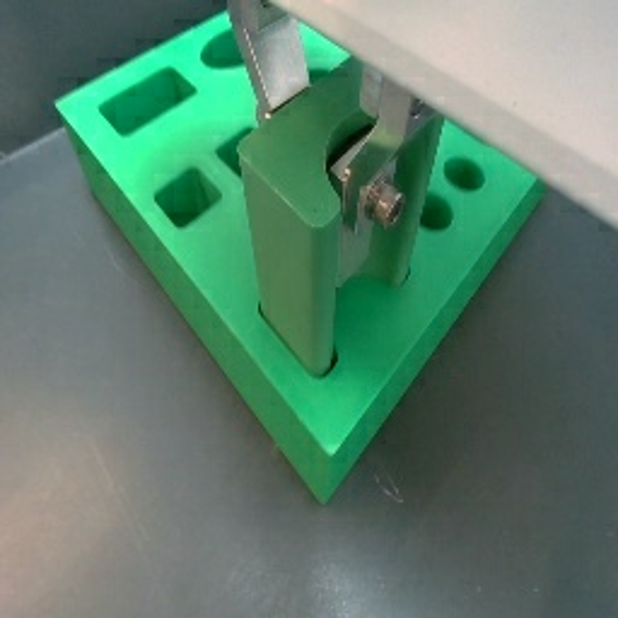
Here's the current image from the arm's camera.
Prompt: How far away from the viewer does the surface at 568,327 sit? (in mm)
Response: 218

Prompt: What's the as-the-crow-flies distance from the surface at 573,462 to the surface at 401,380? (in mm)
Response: 94

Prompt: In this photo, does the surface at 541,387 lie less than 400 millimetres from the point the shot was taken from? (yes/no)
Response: Yes.

